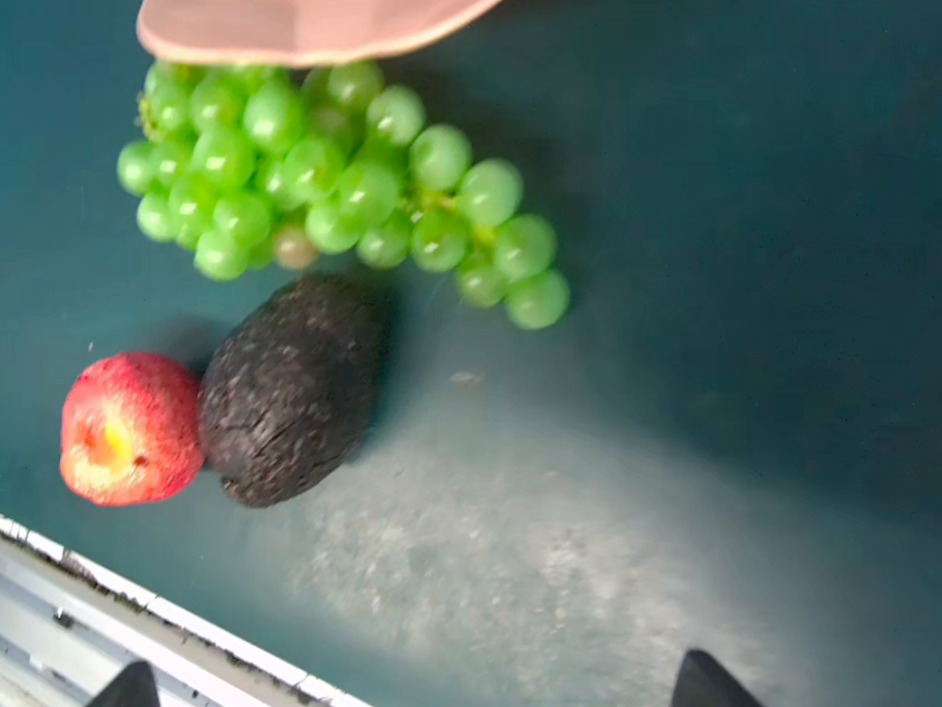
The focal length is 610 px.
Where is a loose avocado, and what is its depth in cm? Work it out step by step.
Pixel: (293, 390)
Edges: (244, 320), (355, 451)
Size in pixels = √((355 - 244)² + (451 - 320)²) = 172 px
True size ≈ 5.6 cm
Distance = focal length · true size / size in pixels = 610 · 5.6 / 172 = 19.9 cm
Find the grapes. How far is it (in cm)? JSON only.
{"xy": [329, 181], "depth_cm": 18.5}
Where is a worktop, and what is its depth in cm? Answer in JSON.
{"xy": [845, 314], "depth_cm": 17.5}
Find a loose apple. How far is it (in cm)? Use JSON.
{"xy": [131, 431], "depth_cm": 22.7}
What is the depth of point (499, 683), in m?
0.214
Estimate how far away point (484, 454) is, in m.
0.216
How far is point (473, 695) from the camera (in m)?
0.217
